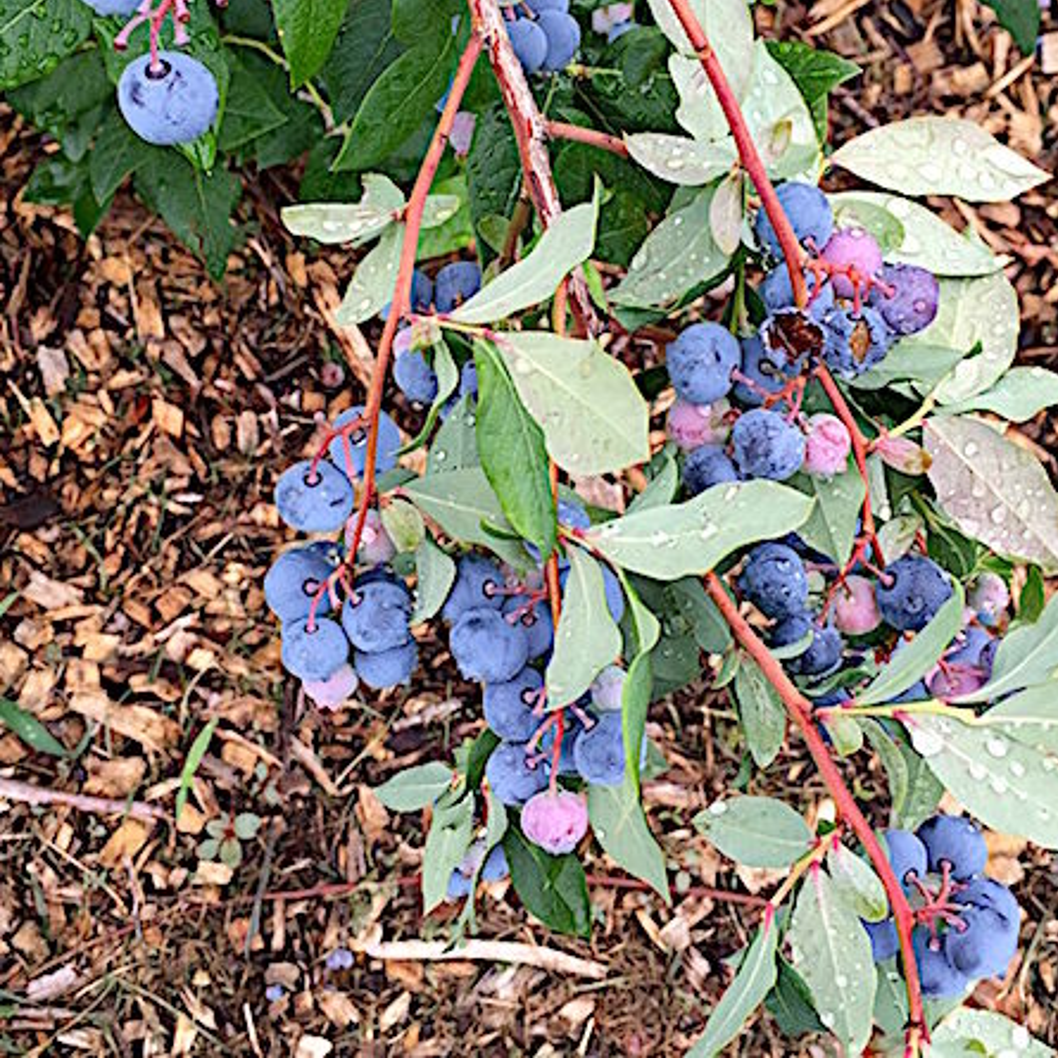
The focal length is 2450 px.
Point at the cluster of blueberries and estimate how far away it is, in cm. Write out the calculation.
Pixel: (519, 693)
Edge pixels: (493, 559), (574, 847)
Apparent size = sqrt((574 - 493)^2 + (847 - 559)^2) = 299 px
Real size: about 5.6 cm
Distance = focal length * real size / apparent size = 2450 * 5.6 / 299 = 45.9 cm
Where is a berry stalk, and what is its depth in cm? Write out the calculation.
Pixel: (407, 281)
Edge pixels: (345, 567), (474, 34)
Apparent size = sqrt((474 - 345)^2 + (567 - 34)^2) = 548 px
Real size: about 9.8 cm
Distance = focal length * real size / apparent size = 2450 * 9.8 / 548 = 43.8 cm
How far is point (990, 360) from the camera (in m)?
0.478
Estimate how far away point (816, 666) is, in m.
0.487
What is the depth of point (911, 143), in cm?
47.2
